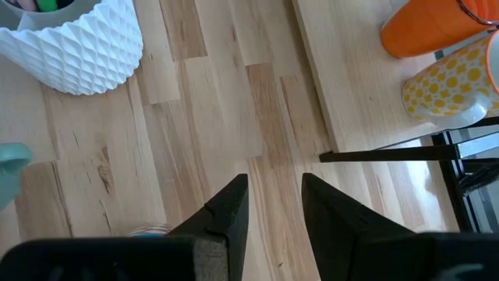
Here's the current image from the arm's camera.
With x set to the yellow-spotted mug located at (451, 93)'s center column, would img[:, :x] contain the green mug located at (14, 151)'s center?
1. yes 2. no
1.
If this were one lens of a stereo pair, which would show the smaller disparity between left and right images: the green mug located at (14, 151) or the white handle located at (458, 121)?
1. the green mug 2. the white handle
2.
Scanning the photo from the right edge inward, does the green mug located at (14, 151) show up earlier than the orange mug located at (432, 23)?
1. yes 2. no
2.
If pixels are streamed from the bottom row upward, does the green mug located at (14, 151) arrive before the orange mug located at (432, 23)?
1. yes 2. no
1.
